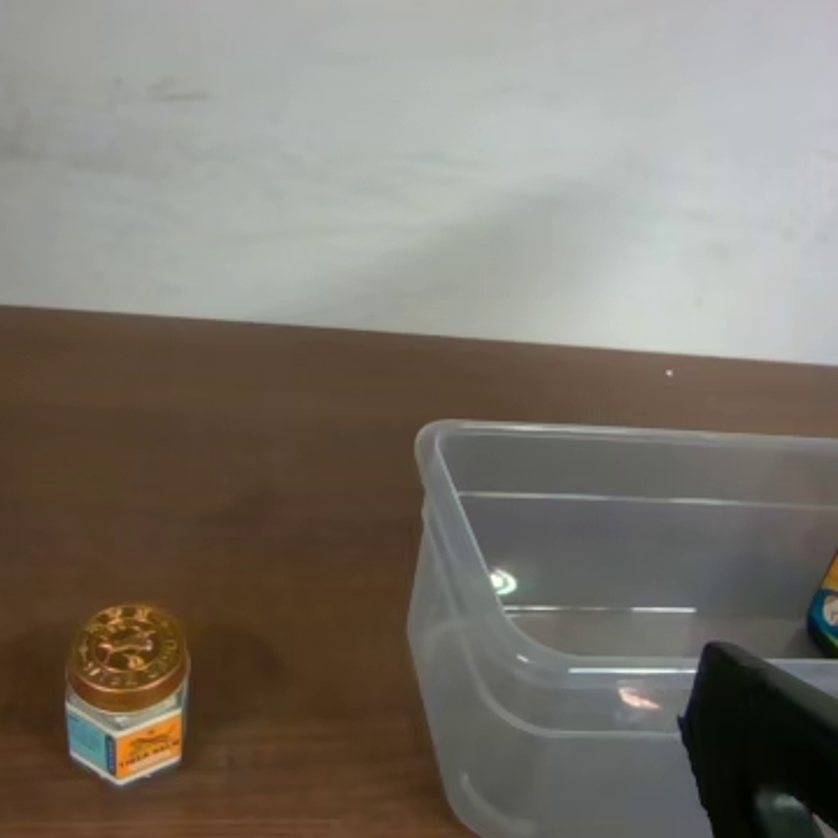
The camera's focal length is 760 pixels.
**Question:** Can the hand, opened 0.81 in, get around the gold lid? Yes or no?
**Answer:** no

**Question:** Estimate depth: the container at pixel (625, 545). Tell me briefly.
**Answer:** Seen from the camera, the container at pixel (625, 545) lies at a depth of 13.7 in.

**Question:** How far does the gold lid lie from the point of view of this shot? Tell me briefly.
**Answer:** Along the camera's viewing axis, the gold lid is 9.7 in out.

